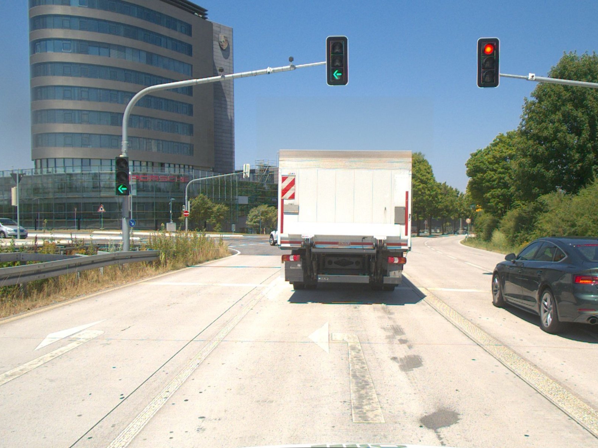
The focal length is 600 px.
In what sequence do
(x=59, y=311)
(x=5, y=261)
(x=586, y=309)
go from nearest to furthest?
(x=586, y=309) → (x=59, y=311) → (x=5, y=261)

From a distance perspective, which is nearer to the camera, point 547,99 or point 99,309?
point 99,309

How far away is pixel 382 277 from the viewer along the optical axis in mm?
11569

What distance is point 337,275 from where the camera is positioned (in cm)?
1166

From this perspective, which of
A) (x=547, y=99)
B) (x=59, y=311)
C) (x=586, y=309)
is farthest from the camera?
(x=547, y=99)

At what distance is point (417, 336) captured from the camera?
8.38m

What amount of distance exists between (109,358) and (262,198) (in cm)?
471

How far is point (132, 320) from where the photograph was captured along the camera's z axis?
9.60m

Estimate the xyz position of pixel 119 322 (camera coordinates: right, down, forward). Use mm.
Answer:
(-2741, 1437, 9367)

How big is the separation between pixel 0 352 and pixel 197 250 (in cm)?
1565

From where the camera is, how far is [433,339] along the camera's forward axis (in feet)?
26.2

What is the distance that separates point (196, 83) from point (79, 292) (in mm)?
7800

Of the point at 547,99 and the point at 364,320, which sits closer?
the point at 364,320

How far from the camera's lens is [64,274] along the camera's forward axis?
12885 millimetres

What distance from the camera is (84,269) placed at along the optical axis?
45.9ft

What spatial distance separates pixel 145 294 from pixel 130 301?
1.10 meters

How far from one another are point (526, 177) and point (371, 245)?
1436 inches

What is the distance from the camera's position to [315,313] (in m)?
10.5

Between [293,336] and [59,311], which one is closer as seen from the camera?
[293,336]

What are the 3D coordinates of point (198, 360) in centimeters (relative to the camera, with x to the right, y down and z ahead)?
(-113, 147, 687)

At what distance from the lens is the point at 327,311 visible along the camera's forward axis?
34.8ft

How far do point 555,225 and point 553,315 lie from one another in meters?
29.1

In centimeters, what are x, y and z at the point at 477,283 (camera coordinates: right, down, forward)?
(489, 156, 1639)
